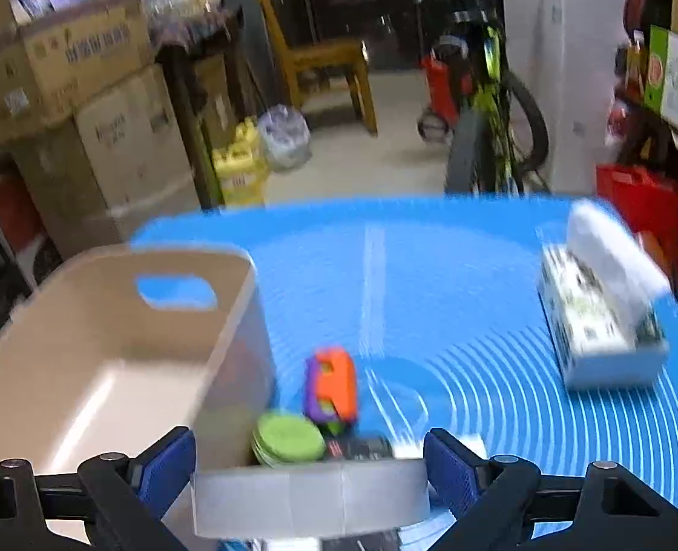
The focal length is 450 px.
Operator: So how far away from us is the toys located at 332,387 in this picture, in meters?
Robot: 0.338 meters
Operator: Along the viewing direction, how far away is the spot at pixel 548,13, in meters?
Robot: 1.165 meters
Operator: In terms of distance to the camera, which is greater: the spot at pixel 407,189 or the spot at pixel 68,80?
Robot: the spot at pixel 407,189
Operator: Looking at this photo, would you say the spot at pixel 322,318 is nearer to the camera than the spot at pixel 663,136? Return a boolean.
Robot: true
